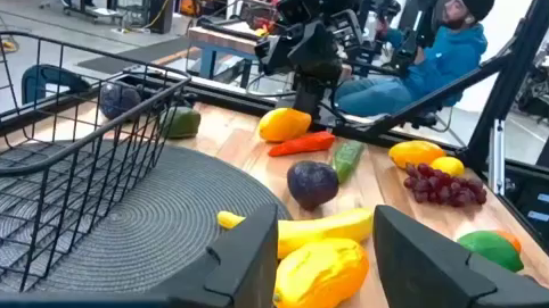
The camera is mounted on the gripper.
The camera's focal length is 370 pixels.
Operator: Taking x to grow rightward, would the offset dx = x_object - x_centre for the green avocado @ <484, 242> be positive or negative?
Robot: Positive.
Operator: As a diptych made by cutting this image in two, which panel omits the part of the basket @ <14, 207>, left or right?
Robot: Right.
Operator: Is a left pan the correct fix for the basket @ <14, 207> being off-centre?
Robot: Yes.
